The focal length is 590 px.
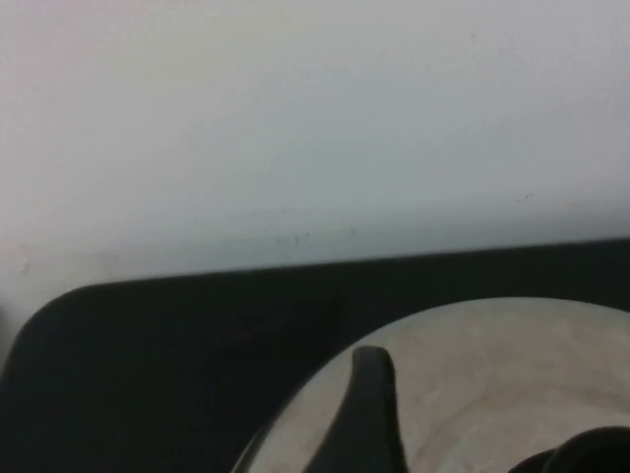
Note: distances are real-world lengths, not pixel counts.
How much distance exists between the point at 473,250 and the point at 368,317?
2.76 inches

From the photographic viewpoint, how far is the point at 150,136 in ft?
0.937

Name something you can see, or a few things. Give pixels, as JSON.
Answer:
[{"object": "lid", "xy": [492, 366]}, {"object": "knob", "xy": [591, 456]}]

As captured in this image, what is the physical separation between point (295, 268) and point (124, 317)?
8.9cm

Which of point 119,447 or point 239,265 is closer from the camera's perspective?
point 119,447

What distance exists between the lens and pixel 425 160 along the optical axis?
0.981 feet

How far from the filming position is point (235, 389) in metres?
0.257

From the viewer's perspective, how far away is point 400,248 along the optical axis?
33.4 centimetres

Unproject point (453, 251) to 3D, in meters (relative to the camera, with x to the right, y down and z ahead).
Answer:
(0.073, 0.004, 0.307)

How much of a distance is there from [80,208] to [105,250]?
0.096 ft

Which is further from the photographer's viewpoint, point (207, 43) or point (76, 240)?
point (76, 240)

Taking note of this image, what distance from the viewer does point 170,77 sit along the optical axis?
266 mm

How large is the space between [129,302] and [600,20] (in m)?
0.254

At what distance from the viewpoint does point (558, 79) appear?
0.895 feet

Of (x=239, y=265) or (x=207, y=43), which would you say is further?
(x=239, y=265)

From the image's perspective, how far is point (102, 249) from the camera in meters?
0.330

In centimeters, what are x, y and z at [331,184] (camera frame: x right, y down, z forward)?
(1.0, -3.1, 30.6)

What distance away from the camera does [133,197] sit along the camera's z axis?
0.308m
